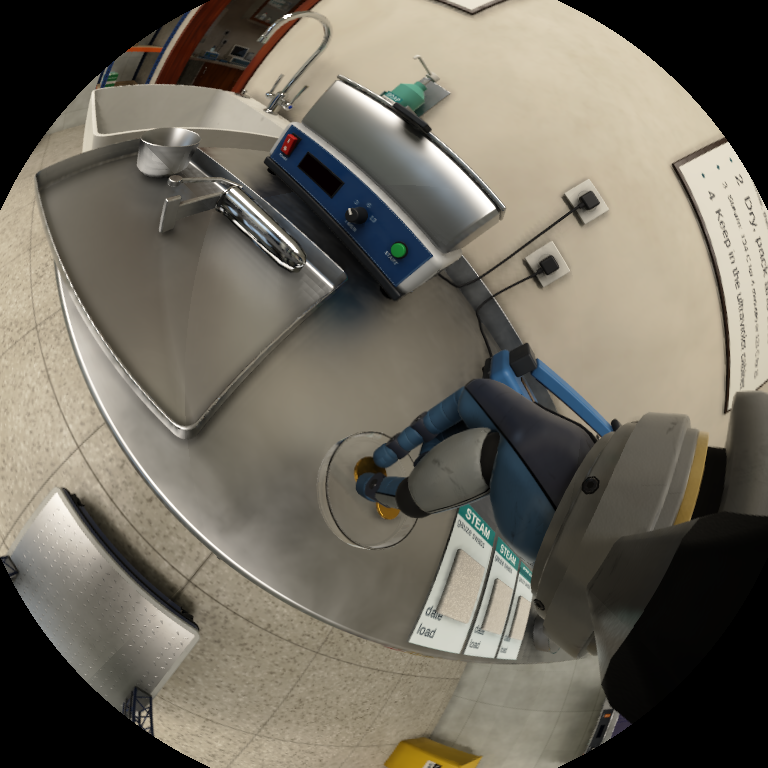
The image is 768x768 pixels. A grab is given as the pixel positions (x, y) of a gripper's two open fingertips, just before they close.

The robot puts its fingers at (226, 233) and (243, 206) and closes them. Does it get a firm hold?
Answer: Yes

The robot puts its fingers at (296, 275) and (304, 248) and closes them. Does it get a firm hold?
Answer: No

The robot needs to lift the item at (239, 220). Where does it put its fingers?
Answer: [[147, 222], [187, 232]]

